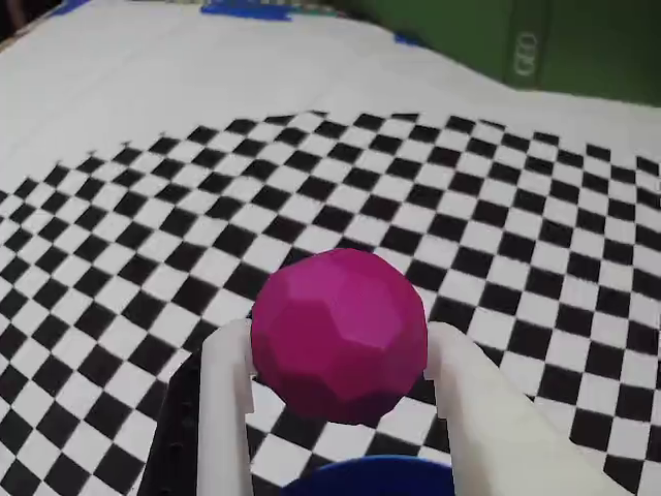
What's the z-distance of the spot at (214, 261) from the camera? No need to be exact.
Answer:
The spot at (214, 261) has a depth from the camera of 29 centimetres.
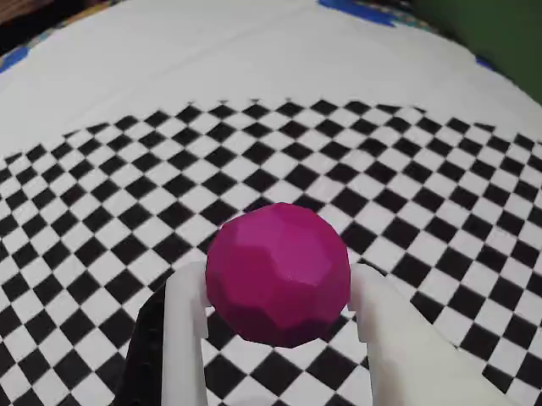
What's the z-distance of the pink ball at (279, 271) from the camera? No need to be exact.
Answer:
The pink ball at (279, 271) has a depth from the camera of 10 centimetres.
